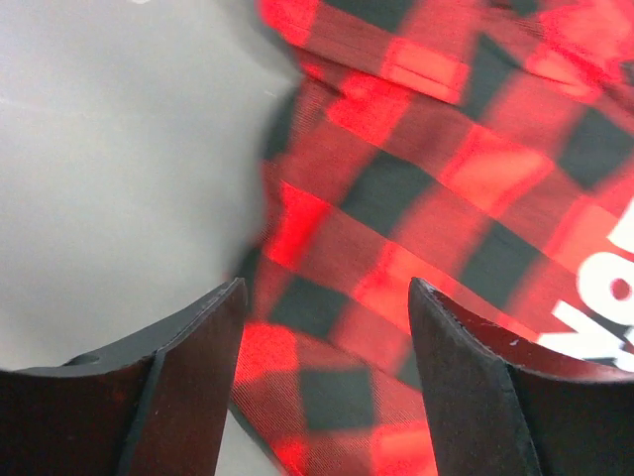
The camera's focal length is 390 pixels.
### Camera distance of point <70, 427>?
It's about 5.5 centimeters away.

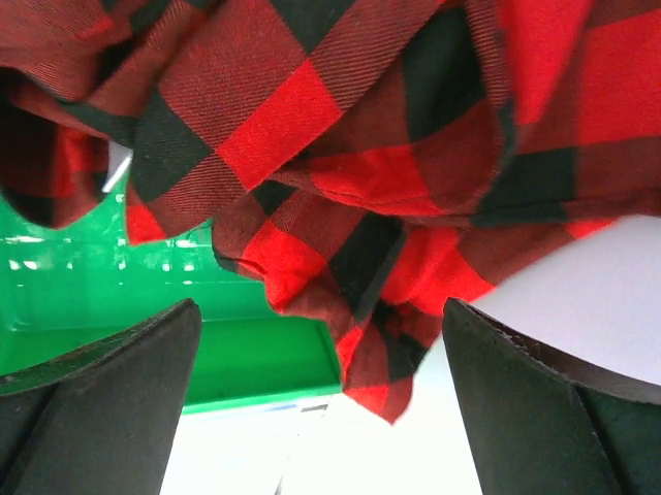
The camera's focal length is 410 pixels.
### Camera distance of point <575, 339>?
It's about 18.1 centimeters away.

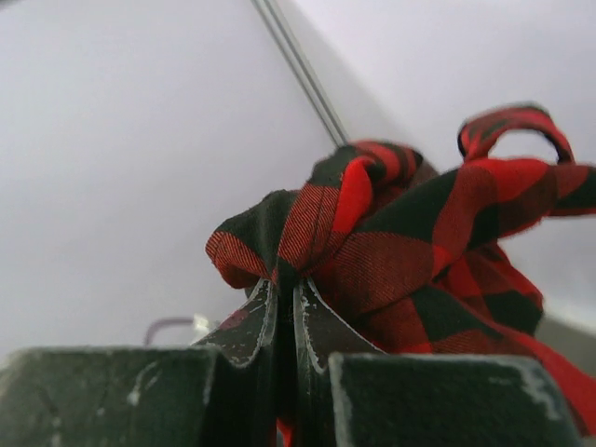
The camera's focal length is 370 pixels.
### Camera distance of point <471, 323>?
It's about 11.5 centimeters away.

